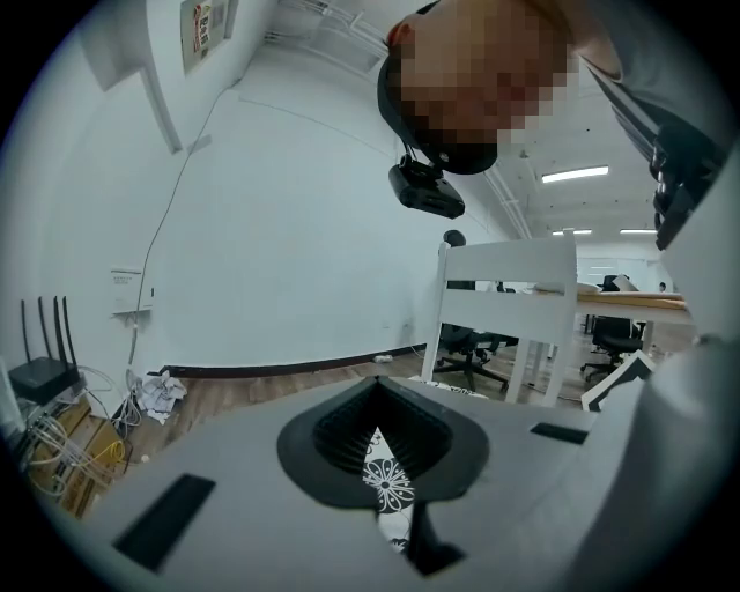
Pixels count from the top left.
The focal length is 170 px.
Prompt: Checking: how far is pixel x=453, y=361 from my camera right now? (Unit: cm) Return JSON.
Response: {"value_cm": 131.2}

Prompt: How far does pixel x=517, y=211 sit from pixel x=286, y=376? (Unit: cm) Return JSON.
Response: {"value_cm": 440.2}

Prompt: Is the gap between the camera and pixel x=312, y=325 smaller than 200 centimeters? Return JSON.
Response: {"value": true}

